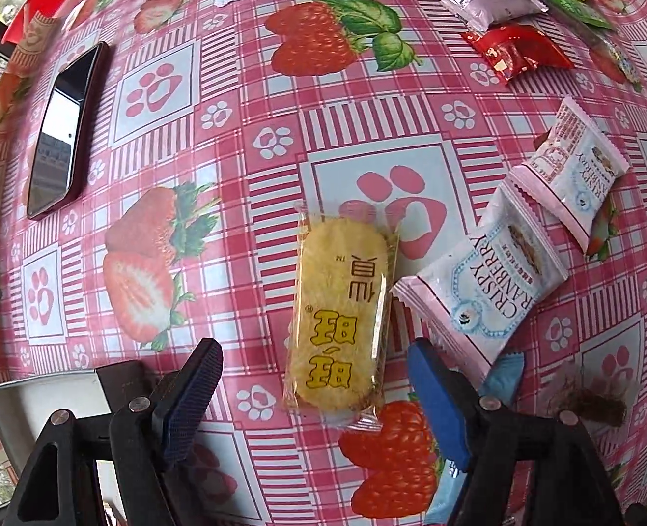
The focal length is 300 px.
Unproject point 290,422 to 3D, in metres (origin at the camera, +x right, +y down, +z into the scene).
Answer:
(-0.015, 0.073, 0.125)

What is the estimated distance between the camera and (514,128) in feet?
0.416

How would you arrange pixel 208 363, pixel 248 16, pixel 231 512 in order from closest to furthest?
pixel 208 363
pixel 231 512
pixel 248 16

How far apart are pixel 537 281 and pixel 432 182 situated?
0.212 ft

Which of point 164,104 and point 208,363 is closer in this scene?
point 208,363

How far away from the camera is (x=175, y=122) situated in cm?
14.7

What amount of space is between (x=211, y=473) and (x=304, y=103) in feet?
0.660

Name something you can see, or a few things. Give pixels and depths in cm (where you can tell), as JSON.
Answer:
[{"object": "red packet", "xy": [518, 51], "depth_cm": 11.2}, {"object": "dark phone", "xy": [60, 135]}, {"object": "grey tray", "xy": [45, 400]}, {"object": "yellow rice-cracker packet", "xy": [341, 316], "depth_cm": 11.3}]

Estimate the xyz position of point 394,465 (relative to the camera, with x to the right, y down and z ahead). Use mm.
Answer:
(35, 97, 119)

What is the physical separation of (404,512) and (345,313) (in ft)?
0.387

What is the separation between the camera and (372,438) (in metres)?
0.121

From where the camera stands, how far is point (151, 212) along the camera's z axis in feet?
0.468

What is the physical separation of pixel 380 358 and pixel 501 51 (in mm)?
176

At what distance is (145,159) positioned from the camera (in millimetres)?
147

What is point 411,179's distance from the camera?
0.425 feet

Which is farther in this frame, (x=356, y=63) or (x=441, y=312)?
(x=356, y=63)

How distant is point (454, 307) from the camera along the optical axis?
0.107 m

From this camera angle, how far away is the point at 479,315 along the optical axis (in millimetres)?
104
